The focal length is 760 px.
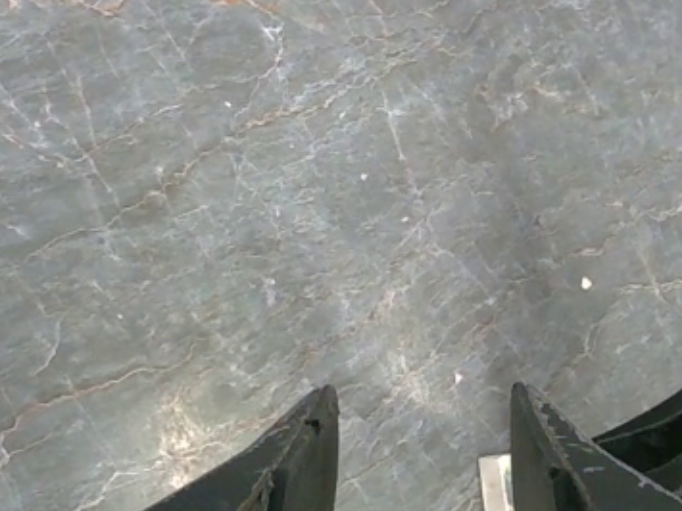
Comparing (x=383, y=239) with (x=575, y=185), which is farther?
(x=575, y=185)

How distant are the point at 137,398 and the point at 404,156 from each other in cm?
15.4

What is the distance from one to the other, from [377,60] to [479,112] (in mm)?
58

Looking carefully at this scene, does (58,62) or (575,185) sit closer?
(58,62)

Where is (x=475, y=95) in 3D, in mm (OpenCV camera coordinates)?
(66, -78, 366)

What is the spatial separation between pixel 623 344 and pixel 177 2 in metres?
0.27

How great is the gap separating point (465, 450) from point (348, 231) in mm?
108

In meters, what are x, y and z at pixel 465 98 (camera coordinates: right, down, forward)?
(0.060, -0.075, 0.362)

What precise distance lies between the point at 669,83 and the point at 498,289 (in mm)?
200

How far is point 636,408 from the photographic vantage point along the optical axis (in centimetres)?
38.0

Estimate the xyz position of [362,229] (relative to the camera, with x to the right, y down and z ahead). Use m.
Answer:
(0.010, -0.011, 0.320)

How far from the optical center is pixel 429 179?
0.34 m

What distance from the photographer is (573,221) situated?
38.3 centimetres

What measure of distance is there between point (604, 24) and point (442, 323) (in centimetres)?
21.6

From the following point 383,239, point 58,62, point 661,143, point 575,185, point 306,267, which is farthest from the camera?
point 661,143

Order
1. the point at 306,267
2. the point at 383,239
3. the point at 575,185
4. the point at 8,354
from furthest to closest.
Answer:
the point at 575,185 → the point at 383,239 → the point at 306,267 → the point at 8,354

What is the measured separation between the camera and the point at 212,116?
0.30 meters

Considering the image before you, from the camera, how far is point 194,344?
0.907 feet

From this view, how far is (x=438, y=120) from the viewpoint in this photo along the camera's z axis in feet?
1.16

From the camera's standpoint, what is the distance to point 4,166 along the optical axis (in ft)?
0.85

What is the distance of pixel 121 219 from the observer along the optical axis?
0.898 feet

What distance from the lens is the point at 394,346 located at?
31.6cm

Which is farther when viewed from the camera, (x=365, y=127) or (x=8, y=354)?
(x=365, y=127)
